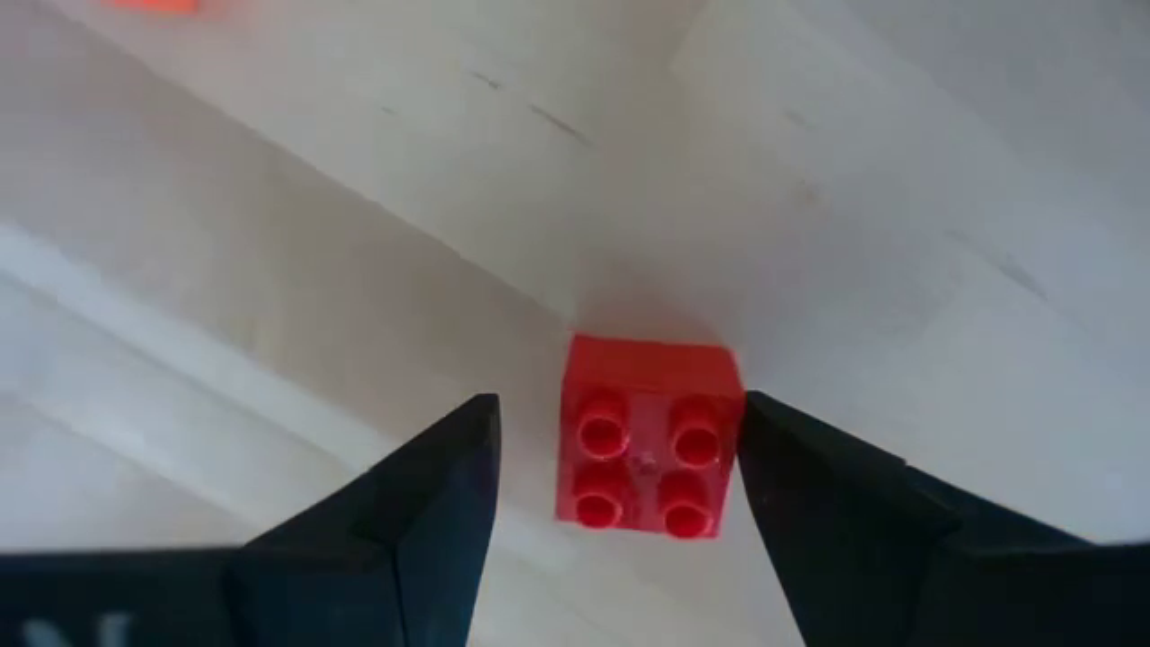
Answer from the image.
Question: what depth is the red block at <653, 394> at
Use millimeters. A rough figure will do. Format: JSON
Answer: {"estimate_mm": 100}

Question: The red block at <653, 394>: how wide? Use millimeters. A rough figure will do. Format: JSON
Answer: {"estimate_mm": 31}

